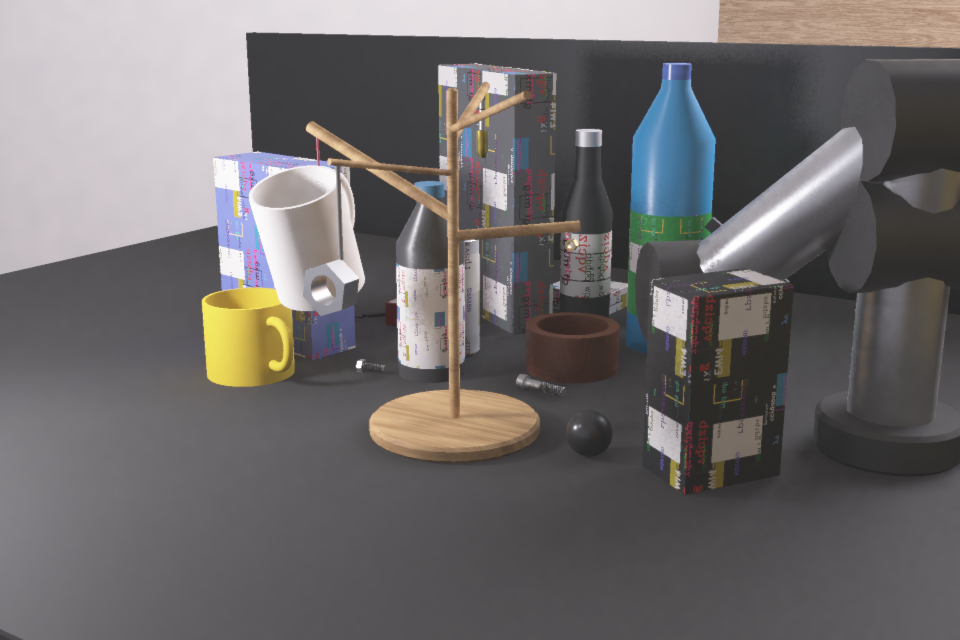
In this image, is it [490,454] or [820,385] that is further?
[820,385]

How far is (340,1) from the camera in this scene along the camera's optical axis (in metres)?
3.71

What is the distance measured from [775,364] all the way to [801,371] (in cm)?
31.1

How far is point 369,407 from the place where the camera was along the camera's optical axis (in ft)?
3.64

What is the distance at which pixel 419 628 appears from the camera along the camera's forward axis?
72.3 centimetres

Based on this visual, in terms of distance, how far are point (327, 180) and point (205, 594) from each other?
42.6 cm

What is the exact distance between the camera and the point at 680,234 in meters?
1.23

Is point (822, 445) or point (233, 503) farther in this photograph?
point (822, 445)

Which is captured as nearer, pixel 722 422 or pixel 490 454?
pixel 722 422

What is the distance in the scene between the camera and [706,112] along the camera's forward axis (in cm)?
156.9

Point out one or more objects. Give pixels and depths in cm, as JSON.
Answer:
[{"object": "bolt", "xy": [539, 386], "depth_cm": 113.8}]

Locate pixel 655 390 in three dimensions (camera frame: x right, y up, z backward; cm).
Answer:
(14.3, -5.7, -93.6)

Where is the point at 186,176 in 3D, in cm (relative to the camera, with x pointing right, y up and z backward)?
(-89.8, 43.9, -352.3)

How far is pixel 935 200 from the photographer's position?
35.53 inches

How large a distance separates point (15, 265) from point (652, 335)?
276.5cm

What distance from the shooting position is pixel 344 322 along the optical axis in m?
1.27

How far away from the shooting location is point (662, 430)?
0.93 metres

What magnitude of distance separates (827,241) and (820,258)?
58.0 centimetres
